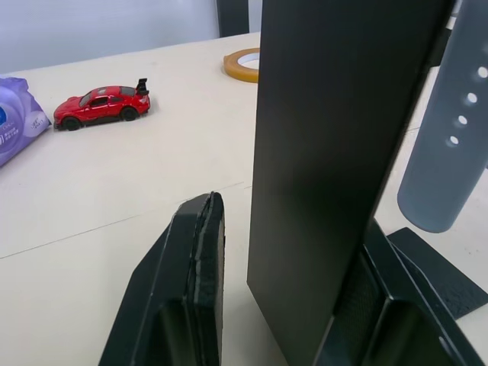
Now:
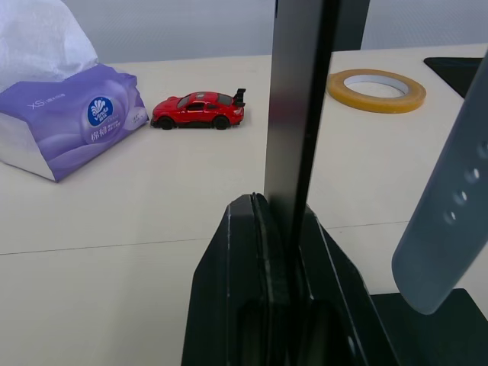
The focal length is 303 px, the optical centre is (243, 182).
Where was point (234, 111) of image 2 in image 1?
[140, 100]
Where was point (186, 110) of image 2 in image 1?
[90, 107]
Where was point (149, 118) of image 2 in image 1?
[50, 122]
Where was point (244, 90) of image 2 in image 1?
[145, 79]
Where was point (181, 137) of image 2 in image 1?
[90, 134]
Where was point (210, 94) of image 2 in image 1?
[111, 88]
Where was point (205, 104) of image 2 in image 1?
[109, 98]
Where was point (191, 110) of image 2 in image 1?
[95, 107]
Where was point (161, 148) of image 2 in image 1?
[71, 148]
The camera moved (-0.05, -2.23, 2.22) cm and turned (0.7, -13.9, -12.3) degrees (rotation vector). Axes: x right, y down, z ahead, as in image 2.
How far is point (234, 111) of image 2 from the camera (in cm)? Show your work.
Match in image 1: (140, 100)
Lens distortion: small
Without the rotation = (140, 100) rotated by (-0.7, 13.9, 12.3) degrees = (235, 96)
Shift in y = 96 - 111 = -15 px
Pixels from centre = 96 - 182 = -86 px
Depth = (focal length · move down - pixels from centre · move ahead) / shift = (303 · (-2.23) - (-86) · 2.22) / (-15) = (-675.69 - (-190.92)) / (-15) = -484.77 / (-15) = 32.3 cm
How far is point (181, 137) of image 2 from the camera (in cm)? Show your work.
Match in image 1: (90, 134)
Lens distortion: small
Without the rotation = (90, 134) rotated by (-0.7, 13.9, 12.3) degrees = (185, 120)
Shift in y = 120 - 137 = -17 px
Pixels from centre = 120 - 182 = -62 px
Depth = (focal length · move down - pixels from centre · move ahead) / shift = (303 · (-2.23) - (-62) · 2.22) / (-17) = (-675.69 - (-137.64)) / (-17) = -538.05 / (-17) = 31.6 cm
